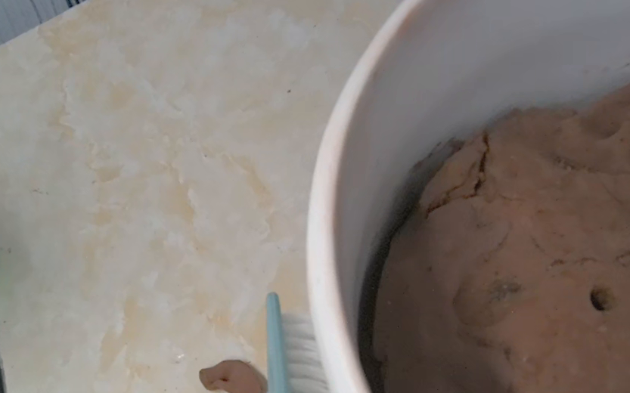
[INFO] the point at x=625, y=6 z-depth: 0.19 metres
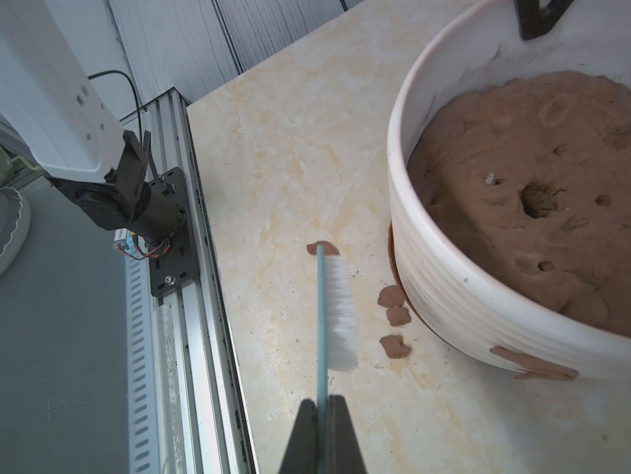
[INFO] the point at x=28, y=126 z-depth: 0.22 metres
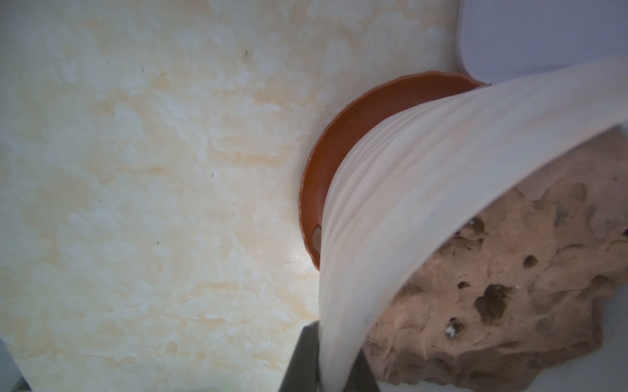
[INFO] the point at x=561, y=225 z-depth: 0.10 metres
